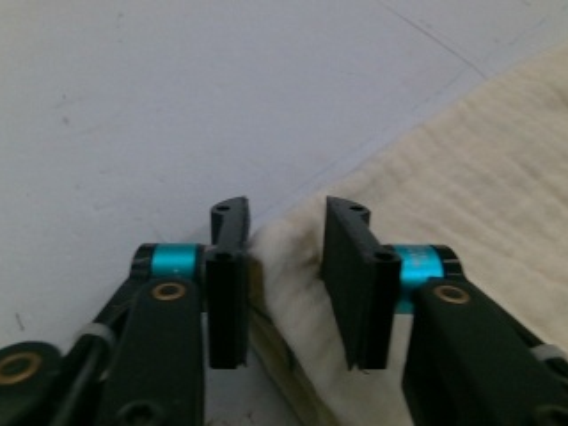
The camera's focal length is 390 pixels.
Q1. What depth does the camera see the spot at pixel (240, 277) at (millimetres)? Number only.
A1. 71

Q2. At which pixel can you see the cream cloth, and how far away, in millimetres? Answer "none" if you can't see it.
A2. (512, 178), 115 millimetres

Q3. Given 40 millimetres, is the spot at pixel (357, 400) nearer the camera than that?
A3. No.

